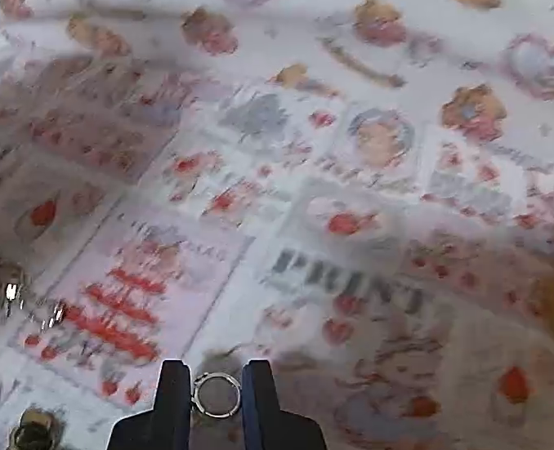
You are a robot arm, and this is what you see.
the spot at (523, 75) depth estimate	18.6 cm
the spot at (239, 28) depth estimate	22.7 cm
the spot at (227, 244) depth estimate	17.3 cm
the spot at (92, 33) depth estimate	26.3 cm
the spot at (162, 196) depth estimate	18.7 cm
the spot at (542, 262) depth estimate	17.5 cm
